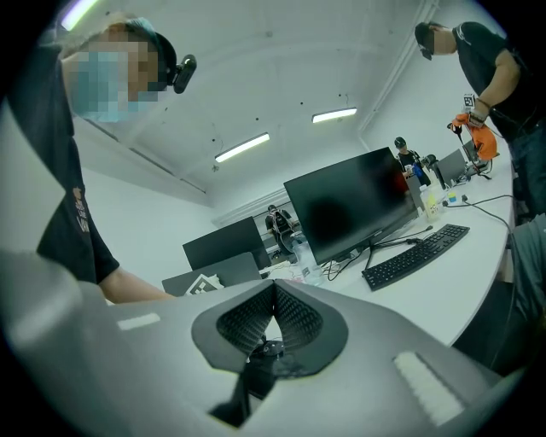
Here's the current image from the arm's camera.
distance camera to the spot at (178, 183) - 282.4 centimeters
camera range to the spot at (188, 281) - 70.2 centimeters
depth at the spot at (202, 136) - 234.6 centimeters
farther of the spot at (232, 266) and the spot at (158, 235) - the spot at (158, 235)
